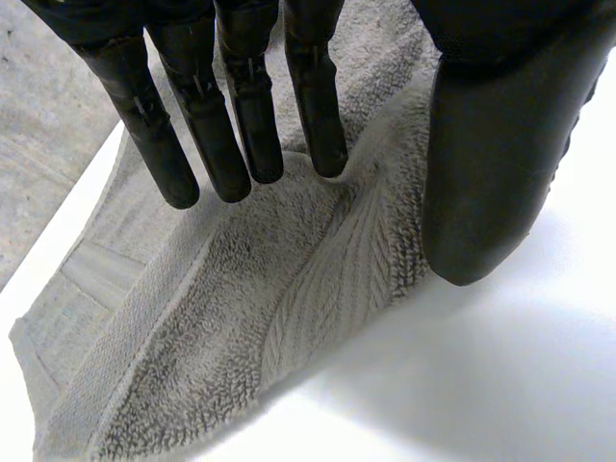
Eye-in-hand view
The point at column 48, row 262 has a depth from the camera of 17.9 in.
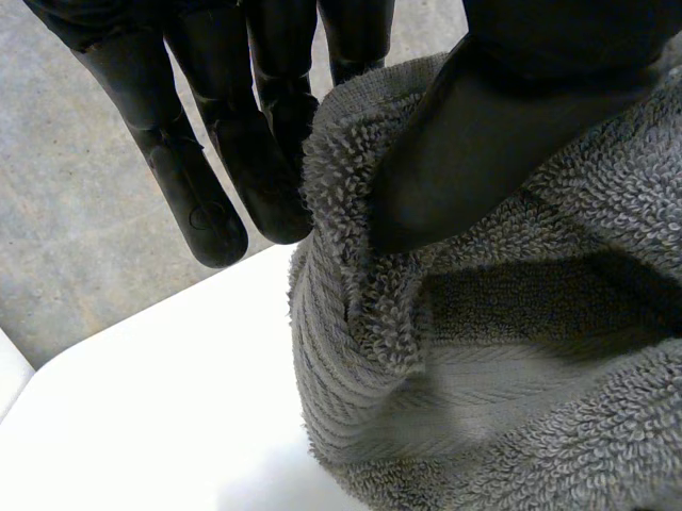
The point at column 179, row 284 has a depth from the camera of 23.7 in.
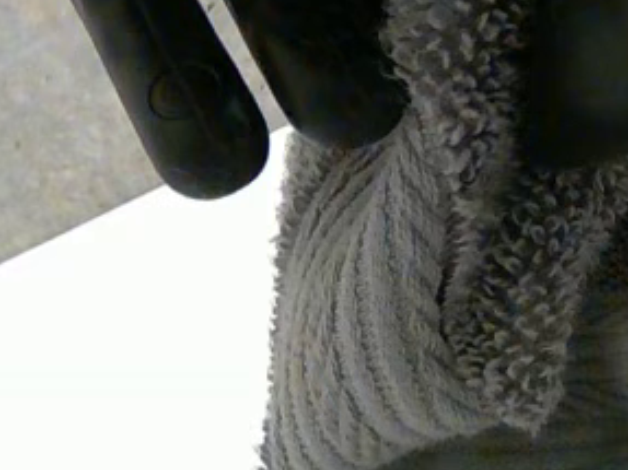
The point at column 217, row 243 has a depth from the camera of 20.7 in.
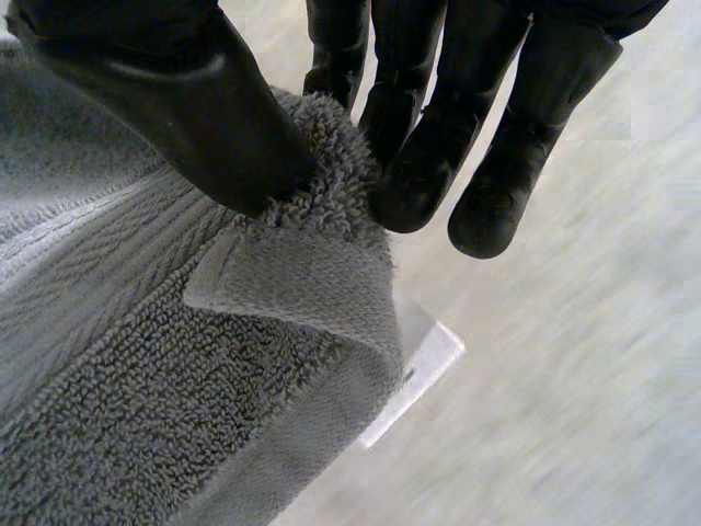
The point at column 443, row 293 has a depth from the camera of 20.6 in.
